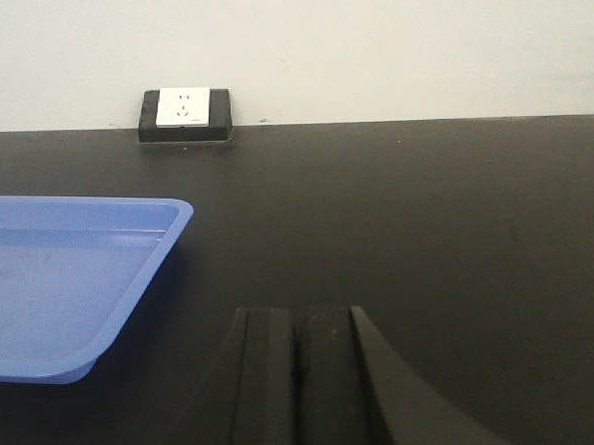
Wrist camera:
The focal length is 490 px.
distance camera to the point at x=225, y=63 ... 835 millimeters
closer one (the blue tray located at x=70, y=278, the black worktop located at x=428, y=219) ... The blue tray
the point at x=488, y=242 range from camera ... 501 millimeters
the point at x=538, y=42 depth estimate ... 818 millimeters
